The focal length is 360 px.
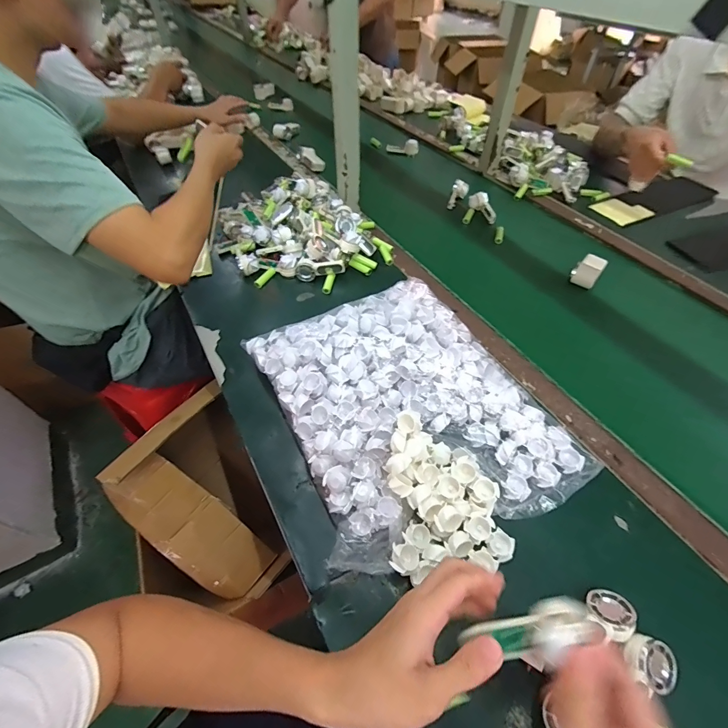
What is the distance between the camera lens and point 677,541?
0.419m

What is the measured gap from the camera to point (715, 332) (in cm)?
65.3

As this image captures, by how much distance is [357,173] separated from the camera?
800mm

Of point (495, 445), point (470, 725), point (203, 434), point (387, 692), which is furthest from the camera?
point (203, 434)

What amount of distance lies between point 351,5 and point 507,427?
2.324 feet

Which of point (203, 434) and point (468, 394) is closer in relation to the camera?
point (468, 394)

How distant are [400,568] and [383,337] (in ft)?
0.932

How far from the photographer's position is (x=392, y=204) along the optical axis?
2.935 ft

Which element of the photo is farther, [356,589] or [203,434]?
[203,434]

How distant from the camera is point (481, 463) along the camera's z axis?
0.460 metres

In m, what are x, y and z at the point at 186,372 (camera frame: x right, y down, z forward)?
(-0.428, 0.020, 0.871)

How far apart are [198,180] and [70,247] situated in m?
0.226

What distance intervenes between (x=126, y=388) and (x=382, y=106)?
1.272 meters

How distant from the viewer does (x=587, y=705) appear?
228 millimetres

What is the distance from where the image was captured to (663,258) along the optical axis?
2.497ft

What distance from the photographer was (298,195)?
773mm

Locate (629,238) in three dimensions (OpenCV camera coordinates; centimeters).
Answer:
(59.1, -27.8, 80.2)

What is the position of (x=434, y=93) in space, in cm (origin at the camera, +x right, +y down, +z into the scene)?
(27.2, -105.0, 140.1)

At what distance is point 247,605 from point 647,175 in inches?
50.22

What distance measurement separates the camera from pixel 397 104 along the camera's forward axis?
1323 mm

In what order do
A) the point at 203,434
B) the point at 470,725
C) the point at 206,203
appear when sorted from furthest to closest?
the point at 203,434 > the point at 206,203 > the point at 470,725

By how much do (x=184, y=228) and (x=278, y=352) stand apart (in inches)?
9.79

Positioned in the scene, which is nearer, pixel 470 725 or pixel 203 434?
pixel 470 725
